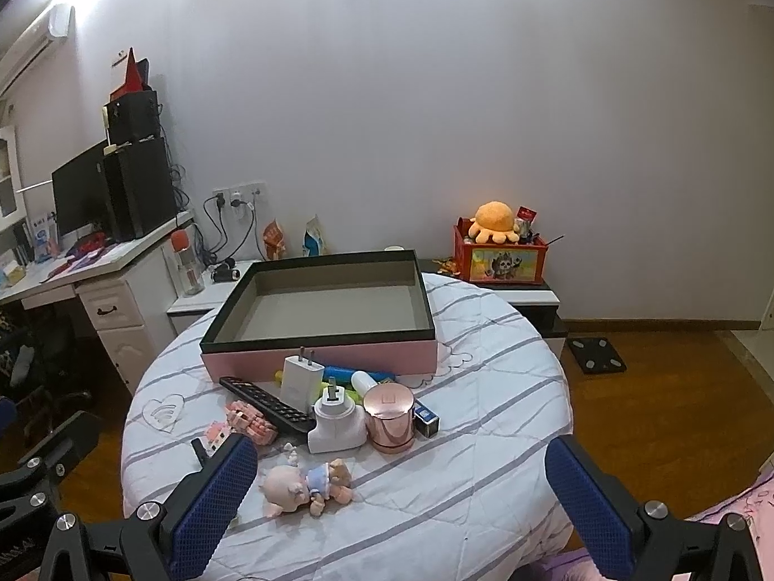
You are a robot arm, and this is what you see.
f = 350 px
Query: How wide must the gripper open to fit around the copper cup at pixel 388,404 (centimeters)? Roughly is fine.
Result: 4 cm
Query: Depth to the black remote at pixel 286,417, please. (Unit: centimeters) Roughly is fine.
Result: Roughly 32 cm.
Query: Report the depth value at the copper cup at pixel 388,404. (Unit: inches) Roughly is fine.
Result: About 12 in.
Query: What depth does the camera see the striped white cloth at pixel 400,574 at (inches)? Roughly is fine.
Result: That's 9 in.
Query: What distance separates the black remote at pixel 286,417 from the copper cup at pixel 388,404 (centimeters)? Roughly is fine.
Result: Best guess: 10 cm.
